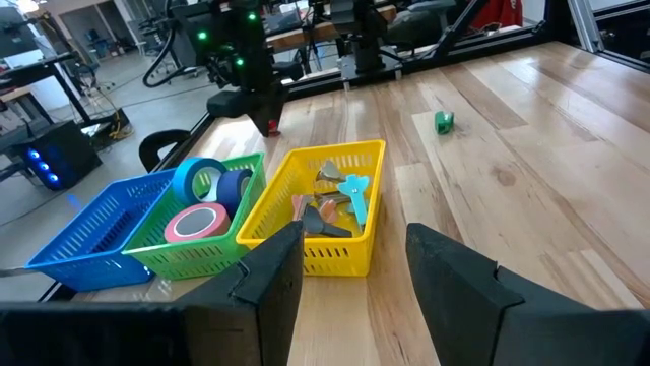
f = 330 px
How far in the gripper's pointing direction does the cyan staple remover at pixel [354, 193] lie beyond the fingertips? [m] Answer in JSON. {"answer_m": 0.218}
